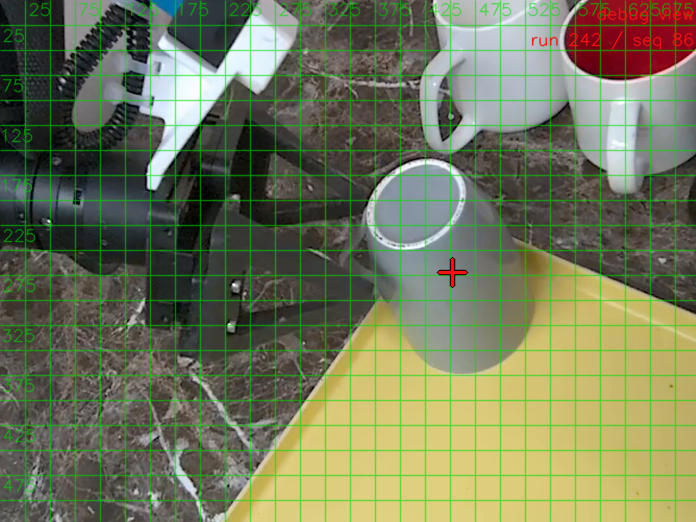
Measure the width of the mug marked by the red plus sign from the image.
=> roughly 2.8 inches
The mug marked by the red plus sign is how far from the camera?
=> roughly 12.6 inches
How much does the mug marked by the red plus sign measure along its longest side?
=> roughly 4.7 inches
